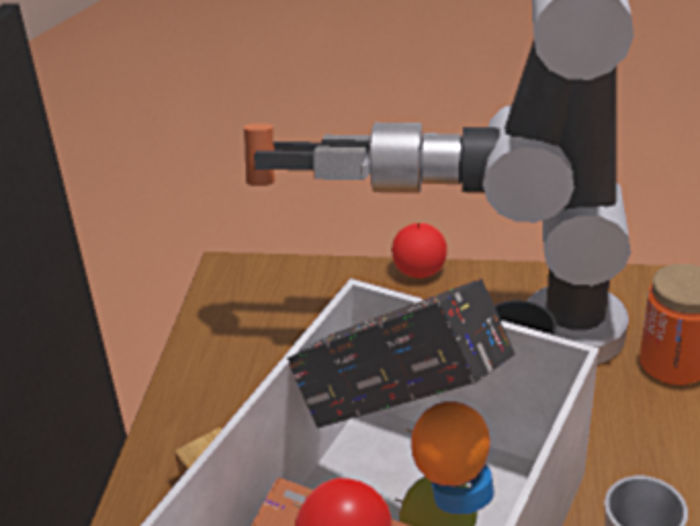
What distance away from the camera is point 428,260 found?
1265mm

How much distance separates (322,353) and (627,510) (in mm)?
306

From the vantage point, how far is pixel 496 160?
3.339 ft

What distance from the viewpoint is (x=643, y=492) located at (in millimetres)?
884

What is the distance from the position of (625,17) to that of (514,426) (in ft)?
1.371

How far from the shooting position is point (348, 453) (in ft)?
3.492

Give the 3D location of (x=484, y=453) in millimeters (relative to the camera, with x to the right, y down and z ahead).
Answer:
(115, 163, 868)

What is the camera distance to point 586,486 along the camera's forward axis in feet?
3.323

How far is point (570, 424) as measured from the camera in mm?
883

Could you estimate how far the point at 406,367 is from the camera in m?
0.850

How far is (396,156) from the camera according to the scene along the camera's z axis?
1.050m

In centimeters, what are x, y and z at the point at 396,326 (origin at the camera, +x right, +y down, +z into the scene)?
(3.9, 5.3, 84.4)

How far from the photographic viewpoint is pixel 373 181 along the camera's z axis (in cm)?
106.5

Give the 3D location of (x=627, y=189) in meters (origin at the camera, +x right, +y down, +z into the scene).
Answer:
(0.753, -0.200, 2.697)
